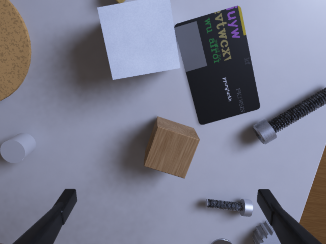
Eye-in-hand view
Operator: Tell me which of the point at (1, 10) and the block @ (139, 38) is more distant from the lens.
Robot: the point at (1, 10)
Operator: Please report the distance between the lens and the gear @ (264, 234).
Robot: roughly 24.5 centimetres
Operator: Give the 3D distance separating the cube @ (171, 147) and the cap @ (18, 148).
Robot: roughly 12.2 centimetres
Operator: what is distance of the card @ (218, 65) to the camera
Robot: roughly 21.8 centimetres
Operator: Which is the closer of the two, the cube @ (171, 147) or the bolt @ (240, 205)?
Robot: the cube
